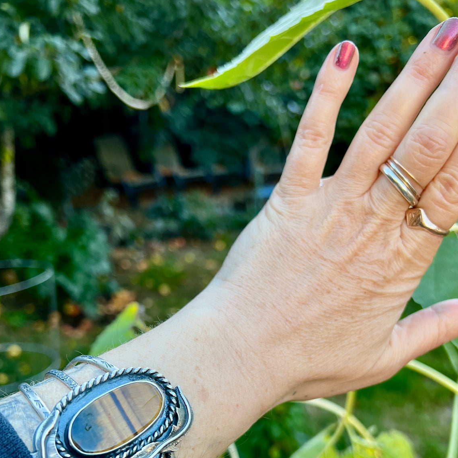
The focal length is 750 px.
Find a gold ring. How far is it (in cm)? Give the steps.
Location: (402, 180)
Endpoints: (386, 161), (418, 200)
Apparent size = sqrt((418 - 386)^2 + (200 - 161)^2) = 50 px
Actual size: about 2.1 cm
Depth = focal length * actual size / apparent size = 750 * 2.1 / 50 = 31.5 cm
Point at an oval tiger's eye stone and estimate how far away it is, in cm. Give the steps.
Location: (116, 418)
Endpoints: (73, 442), (159, 392)
Apparent size = sqrt((159 - 73)^2 + (442 - 392)^2) = 99 px
Actual size: about 3.7 cm
Depth = focal length * actual size / apparent size = 750 * 3.7 / 99 = 28.0 cm
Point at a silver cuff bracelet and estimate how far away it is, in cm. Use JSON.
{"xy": [110, 434], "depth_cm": 27.6}
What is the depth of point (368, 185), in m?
0.313
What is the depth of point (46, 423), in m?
0.269
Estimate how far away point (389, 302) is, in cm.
32.1
